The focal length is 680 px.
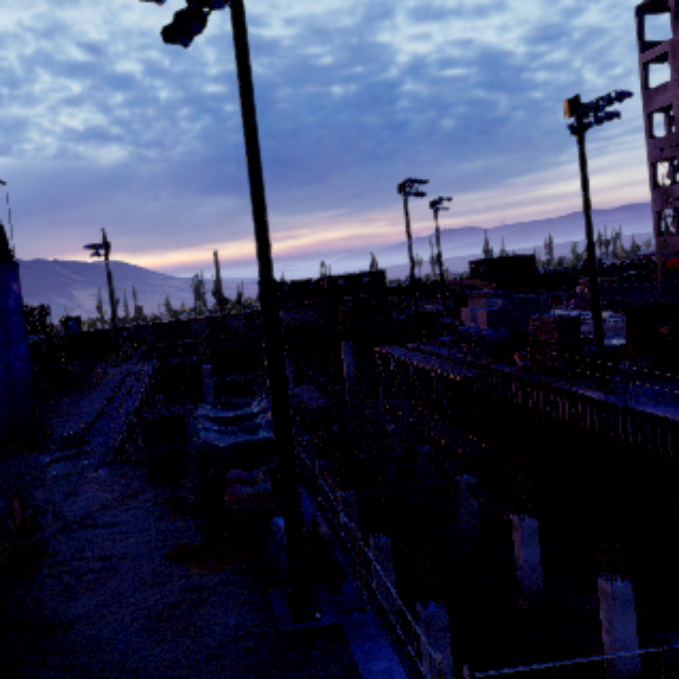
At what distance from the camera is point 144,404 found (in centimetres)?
5660

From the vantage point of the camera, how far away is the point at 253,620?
1170 cm

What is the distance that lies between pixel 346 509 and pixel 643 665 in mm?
11004

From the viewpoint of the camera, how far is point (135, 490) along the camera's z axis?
20071 millimetres

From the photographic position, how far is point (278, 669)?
10482 mm

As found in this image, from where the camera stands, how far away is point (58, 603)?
1289 centimetres

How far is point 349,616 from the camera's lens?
1197 cm

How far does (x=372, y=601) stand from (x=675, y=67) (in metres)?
55.7

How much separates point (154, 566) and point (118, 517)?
332cm

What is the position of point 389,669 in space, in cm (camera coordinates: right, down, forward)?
(61, 475, 1039)

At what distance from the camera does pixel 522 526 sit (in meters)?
24.5

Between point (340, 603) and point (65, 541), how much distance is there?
25.4ft

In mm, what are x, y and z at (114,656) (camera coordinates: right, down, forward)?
(-3793, 5232, 11110)

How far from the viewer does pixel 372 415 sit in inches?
1713

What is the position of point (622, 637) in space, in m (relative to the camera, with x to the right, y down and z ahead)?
(7.16, 7.77, 19.83)

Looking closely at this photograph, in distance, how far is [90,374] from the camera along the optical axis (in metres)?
43.7
